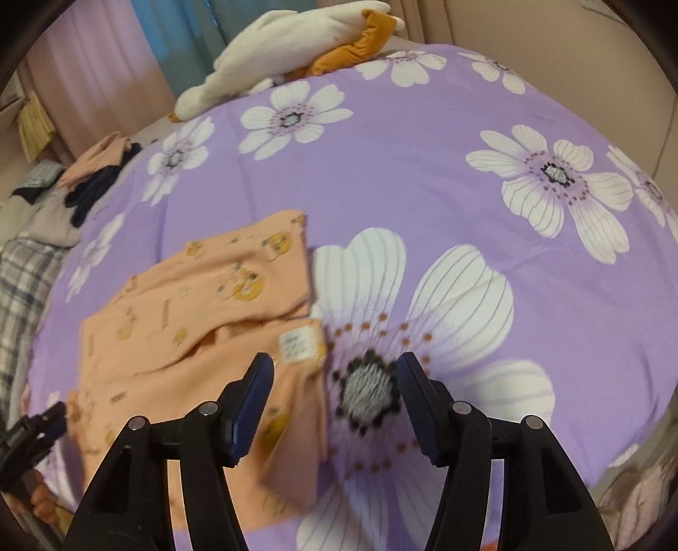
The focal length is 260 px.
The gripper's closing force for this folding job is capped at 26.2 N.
Let me know the depth of pixel (x=323, y=163). -> 12.2 inches from the camera.
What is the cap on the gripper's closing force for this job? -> The closing force is capped at 26.2 N.
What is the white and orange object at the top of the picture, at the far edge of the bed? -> A plush toy
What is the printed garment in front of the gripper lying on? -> A purple floral bed cover
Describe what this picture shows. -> A black gripper is held over a bed with a purple floral cover, where a partly folded peach garment lies, with a white plush toy and other clothes around the edges.
